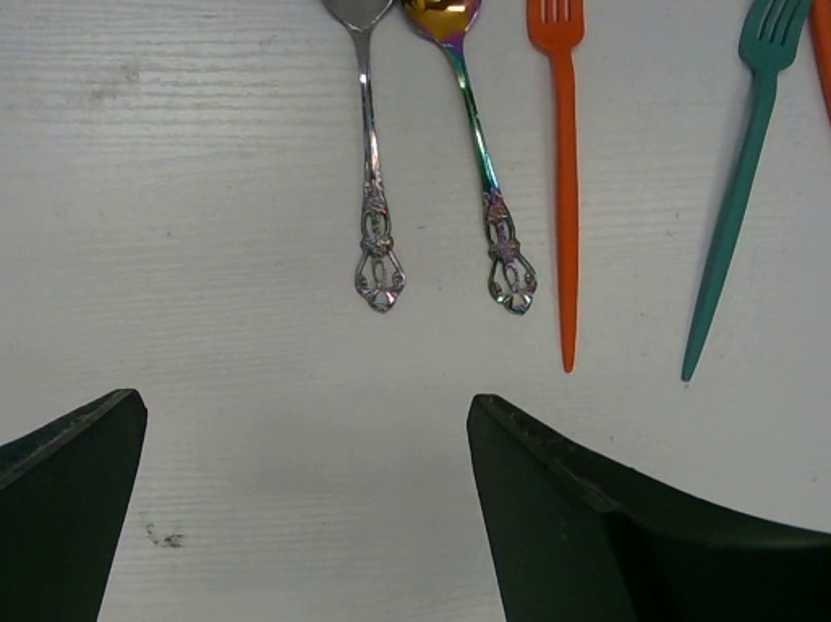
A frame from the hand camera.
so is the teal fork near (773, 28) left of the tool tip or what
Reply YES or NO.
NO.
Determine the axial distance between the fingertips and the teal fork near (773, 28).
0.176 m.
